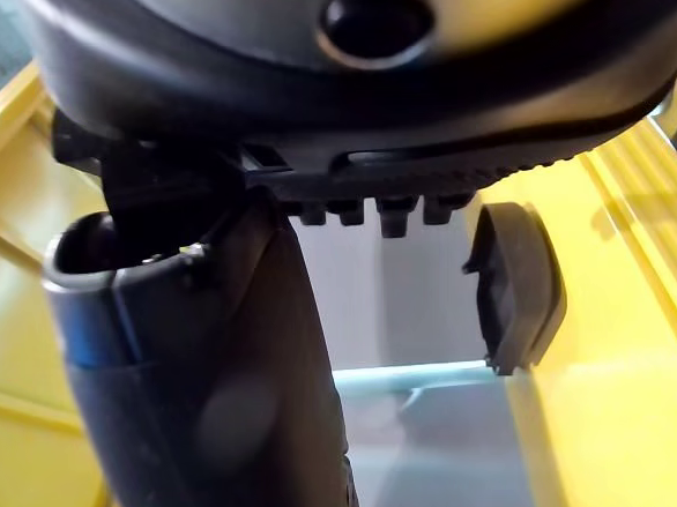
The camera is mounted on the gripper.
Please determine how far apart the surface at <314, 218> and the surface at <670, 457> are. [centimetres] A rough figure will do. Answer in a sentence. The distance from the surface at <314, 218> to the surface at <670, 457> is 19 cm.
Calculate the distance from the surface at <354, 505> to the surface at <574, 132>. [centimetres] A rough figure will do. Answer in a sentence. The distance separating the surface at <354, 505> and the surface at <574, 132> is roughly 13 cm.
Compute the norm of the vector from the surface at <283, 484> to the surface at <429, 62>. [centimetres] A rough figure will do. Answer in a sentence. In the real scene, the surface at <283, 484> and the surface at <429, 62> are separated by 8 cm, point to point.
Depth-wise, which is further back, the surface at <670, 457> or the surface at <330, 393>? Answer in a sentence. Checking the surface at <670, 457> against the surface at <330, 393>, the farther from the camera turns out to be the surface at <670, 457>.
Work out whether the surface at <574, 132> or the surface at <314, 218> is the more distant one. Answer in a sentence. From the camera's viewpoint, the farther of the surface at <574, 132> and the surface at <314, 218> is the surface at <314, 218>.
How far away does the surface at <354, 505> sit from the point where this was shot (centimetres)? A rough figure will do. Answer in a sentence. The surface at <354, 505> lies at roughly 12 cm from the camera.
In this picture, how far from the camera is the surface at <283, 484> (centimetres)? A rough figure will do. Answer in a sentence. From the viewpoint of this photo, the surface at <283, 484> is 7 cm away.
